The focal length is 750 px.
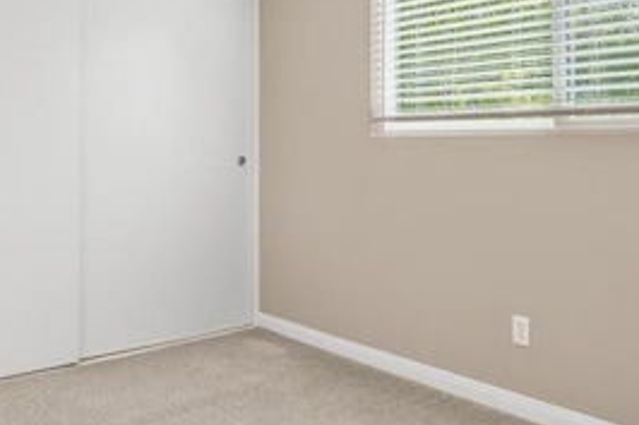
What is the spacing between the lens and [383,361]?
394 cm

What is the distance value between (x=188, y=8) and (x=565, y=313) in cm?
254

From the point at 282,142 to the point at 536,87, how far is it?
163 centimetres

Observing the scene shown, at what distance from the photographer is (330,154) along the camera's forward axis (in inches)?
164

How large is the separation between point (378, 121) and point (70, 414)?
203 cm

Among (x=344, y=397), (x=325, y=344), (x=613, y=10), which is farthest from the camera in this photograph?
(x=325, y=344)

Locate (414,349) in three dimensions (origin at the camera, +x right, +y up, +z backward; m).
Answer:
(0.43, -0.65, -3.80)

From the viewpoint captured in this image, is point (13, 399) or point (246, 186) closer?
point (13, 399)

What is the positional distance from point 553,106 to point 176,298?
2.29 meters

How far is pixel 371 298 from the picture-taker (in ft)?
13.1

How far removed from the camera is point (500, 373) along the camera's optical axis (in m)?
3.46

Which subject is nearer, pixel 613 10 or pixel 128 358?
pixel 613 10

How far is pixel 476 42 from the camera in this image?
137 inches

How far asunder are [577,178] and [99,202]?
231 centimetres

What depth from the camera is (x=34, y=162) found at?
3.57 metres

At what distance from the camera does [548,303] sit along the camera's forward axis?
3.27 meters

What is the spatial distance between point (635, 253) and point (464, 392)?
102 centimetres

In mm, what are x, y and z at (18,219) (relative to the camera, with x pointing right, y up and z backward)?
(-1492, -37, -3522)

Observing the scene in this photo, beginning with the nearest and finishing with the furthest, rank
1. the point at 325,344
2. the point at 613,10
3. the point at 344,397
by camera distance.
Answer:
1. the point at 613,10
2. the point at 344,397
3. the point at 325,344

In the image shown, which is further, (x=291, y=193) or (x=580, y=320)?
(x=291, y=193)

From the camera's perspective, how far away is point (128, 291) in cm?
406

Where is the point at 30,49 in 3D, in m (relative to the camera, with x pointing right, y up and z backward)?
(-1.44, 0.81, -3.49)

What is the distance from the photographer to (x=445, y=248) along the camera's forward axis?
363 cm
